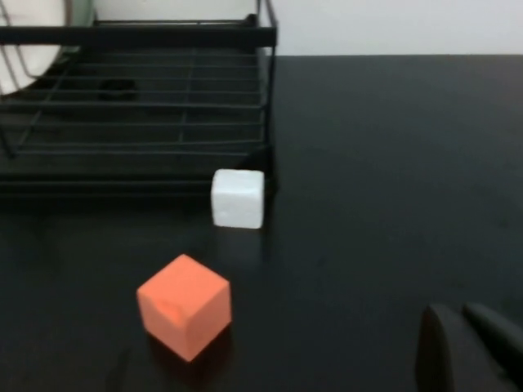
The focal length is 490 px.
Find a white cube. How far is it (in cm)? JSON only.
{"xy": [237, 193], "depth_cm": 35.3}
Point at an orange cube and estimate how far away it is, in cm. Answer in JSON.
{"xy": [184, 302], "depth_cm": 26.8}
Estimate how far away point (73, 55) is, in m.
0.55
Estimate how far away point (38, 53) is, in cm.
48.4
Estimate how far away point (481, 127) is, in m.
0.48
